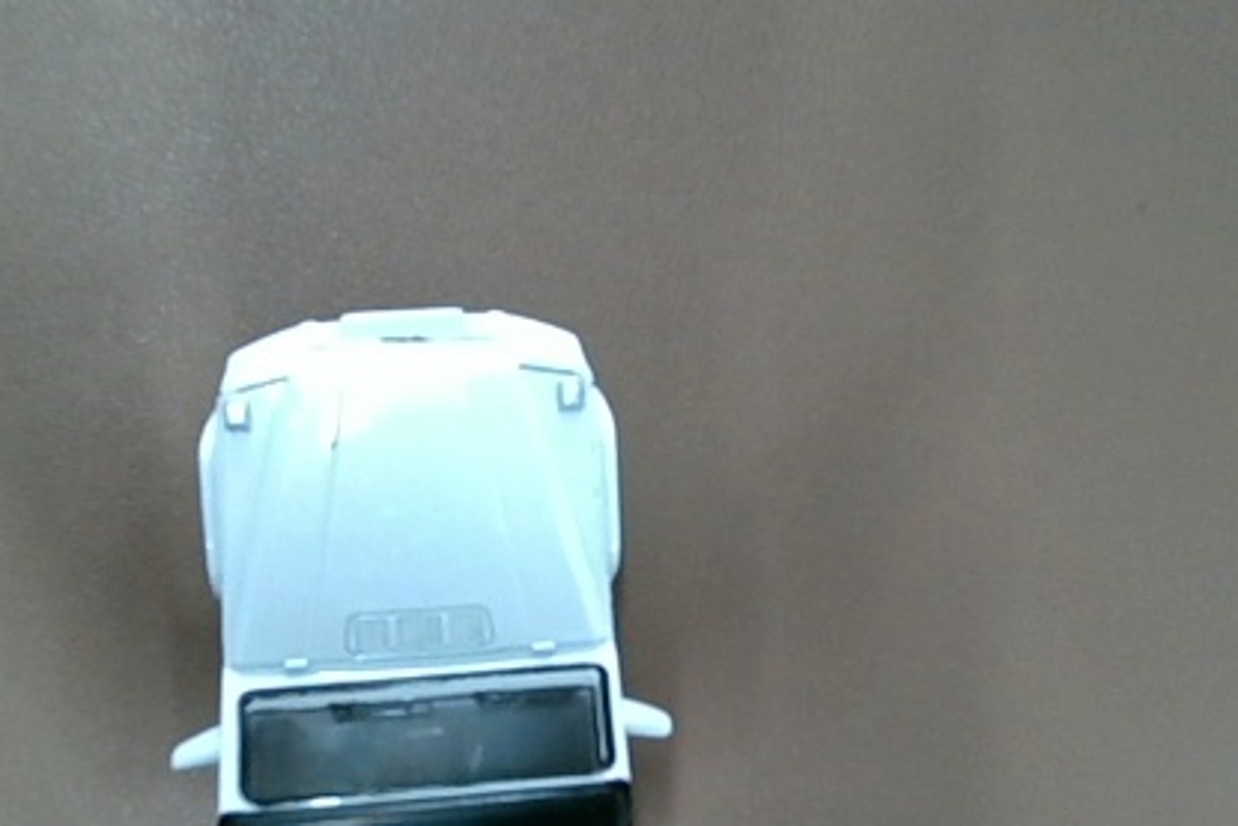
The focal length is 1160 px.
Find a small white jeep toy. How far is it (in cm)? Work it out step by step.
Pixel: (416, 544)
Opposite edges: (387, 314), (426, 795)
Span in the image = sqrt((426 - 387)^2 + (795 - 314)^2) = 483 px
Actual span ≈ 5.7 cm
Depth = focal length * actual span / span in the image = 1160 * 5.7 / 483 = 13.7 cm
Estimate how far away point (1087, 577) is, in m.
0.177
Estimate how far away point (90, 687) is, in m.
0.163
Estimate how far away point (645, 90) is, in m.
0.162
